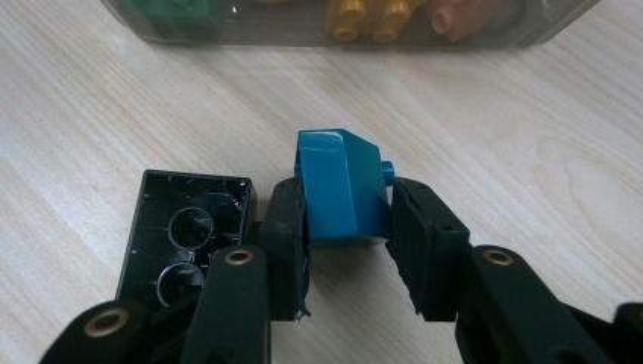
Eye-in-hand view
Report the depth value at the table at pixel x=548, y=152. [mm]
137 mm.
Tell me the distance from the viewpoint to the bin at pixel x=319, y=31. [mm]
133 mm.
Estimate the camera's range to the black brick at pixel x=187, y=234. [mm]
96 mm.
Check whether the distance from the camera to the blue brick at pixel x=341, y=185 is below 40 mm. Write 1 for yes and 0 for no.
0
